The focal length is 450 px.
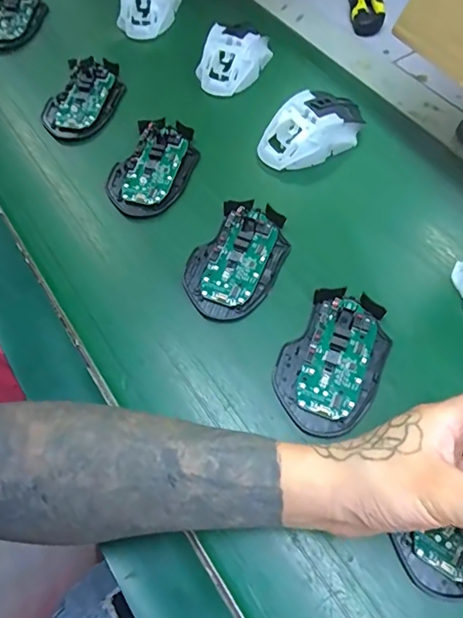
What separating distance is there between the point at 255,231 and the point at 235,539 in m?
0.246

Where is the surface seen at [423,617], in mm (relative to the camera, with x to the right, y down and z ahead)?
(118, 189, 278)

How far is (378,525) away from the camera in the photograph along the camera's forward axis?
0.751 ft

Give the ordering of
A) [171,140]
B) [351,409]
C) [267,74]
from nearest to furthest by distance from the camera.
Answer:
1. [351,409]
2. [171,140]
3. [267,74]

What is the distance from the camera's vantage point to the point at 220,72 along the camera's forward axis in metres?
0.508

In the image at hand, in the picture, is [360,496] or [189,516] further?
[189,516]

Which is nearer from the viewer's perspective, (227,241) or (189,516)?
(189,516)

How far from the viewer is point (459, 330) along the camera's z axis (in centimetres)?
39.4

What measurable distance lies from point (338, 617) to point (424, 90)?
506mm

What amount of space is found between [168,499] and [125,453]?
1.40 inches

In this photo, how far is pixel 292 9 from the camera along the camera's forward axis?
1.903 ft

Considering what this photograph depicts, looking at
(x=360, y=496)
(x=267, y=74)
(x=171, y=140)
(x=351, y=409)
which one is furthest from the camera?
(x=267, y=74)

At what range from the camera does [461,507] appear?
0.680 ft

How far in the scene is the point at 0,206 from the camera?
0.441 m

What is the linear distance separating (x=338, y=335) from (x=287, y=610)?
189mm

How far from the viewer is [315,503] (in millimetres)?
245

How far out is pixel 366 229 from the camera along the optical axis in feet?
1.374

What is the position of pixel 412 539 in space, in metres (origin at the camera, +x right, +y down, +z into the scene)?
(0.116, 0.147, 0.290)

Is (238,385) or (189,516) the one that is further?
(238,385)

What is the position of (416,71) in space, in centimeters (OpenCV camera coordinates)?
(21.2, -27.0, 51.8)

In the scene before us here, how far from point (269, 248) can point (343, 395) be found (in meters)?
0.145

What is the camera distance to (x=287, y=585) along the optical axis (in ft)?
0.941

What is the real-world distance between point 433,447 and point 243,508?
0.354 ft
